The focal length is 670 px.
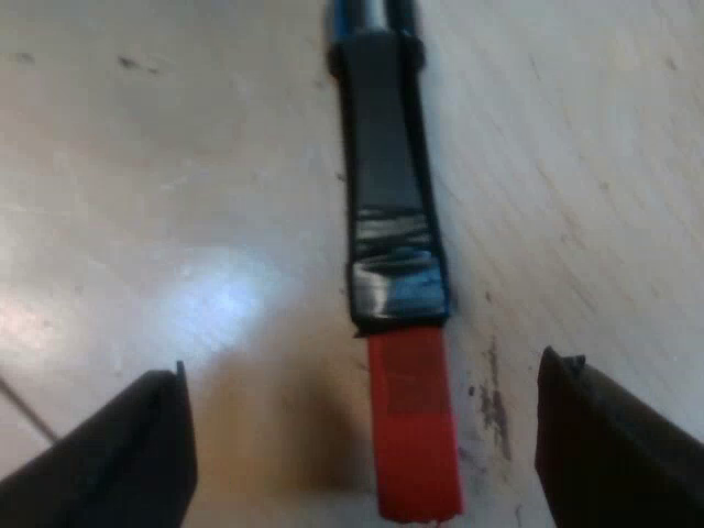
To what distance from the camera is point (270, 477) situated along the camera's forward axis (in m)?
0.175

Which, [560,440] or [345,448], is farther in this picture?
[345,448]

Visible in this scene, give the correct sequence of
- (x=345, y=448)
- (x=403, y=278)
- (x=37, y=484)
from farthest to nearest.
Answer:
1. (x=345, y=448)
2. (x=403, y=278)
3. (x=37, y=484)

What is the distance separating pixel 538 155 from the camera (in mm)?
189

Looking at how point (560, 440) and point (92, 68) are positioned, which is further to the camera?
point (92, 68)

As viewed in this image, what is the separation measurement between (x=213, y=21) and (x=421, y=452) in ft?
0.397

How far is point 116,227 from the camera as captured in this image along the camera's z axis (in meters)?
0.172

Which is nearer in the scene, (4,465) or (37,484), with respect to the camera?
(37,484)

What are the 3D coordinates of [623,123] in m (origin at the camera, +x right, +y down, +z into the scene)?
(0.075, -0.044, 0.194)

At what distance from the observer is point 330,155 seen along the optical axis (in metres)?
0.180

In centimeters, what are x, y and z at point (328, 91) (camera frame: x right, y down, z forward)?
(-0.9, -4.9, 18.1)

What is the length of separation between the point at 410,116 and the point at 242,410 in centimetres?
8.6

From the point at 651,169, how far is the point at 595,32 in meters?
0.042

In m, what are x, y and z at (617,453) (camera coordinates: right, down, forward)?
(0.033, 0.023, 0.087)

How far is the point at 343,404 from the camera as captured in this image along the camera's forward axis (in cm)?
17.9

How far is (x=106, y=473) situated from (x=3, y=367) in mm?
106

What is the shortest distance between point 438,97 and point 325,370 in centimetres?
8.1

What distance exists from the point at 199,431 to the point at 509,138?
0.378ft

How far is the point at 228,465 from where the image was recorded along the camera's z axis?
0.570ft

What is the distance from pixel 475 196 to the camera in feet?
0.611

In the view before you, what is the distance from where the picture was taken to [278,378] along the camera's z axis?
17.6 cm

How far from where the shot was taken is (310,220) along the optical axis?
17.9cm

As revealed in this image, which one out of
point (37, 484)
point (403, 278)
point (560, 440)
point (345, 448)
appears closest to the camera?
point (37, 484)
